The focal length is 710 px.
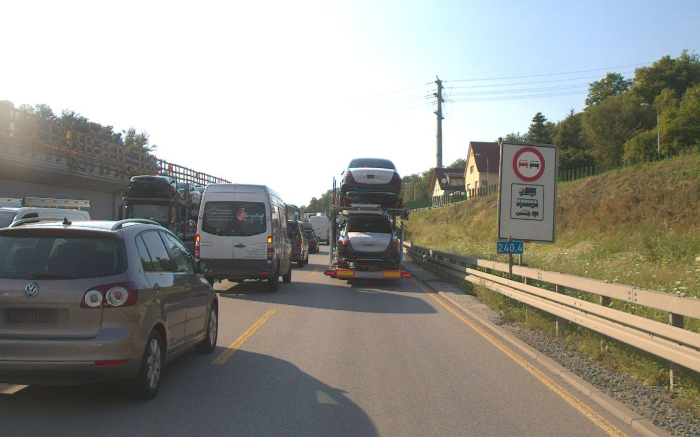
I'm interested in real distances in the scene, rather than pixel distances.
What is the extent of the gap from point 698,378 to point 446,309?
26.2 feet

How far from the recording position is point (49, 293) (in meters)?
5.45

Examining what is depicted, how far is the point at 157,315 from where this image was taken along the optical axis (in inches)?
257

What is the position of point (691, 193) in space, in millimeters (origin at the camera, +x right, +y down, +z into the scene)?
(17346, -1223, 35723)

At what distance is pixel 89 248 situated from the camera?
223 inches

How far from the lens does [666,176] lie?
4302 cm

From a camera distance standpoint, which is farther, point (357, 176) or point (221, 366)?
point (357, 176)

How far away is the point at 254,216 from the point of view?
17.1 metres

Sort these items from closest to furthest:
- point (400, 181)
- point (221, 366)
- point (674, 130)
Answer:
point (221, 366) → point (400, 181) → point (674, 130)

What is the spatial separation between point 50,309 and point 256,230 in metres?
11.8

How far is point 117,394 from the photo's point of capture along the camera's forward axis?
18.5ft

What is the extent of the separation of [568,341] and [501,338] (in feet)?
3.41

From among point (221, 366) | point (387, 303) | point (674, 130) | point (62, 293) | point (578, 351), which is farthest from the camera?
point (674, 130)

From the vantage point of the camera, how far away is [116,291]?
5699 millimetres

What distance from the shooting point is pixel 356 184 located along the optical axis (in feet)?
66.8

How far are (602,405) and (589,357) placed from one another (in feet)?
8.27

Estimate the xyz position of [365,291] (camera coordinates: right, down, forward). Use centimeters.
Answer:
(44, 189, 1937)

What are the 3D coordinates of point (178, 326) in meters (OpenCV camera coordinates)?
(-1.75, 1.05, 7.32)

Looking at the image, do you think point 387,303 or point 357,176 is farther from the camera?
point 357,176

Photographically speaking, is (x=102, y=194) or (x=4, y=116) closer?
(x=4, y=116)

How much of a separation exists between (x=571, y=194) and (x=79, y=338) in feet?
169

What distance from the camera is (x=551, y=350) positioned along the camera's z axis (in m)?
9.48

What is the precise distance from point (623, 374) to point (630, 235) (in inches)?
1078
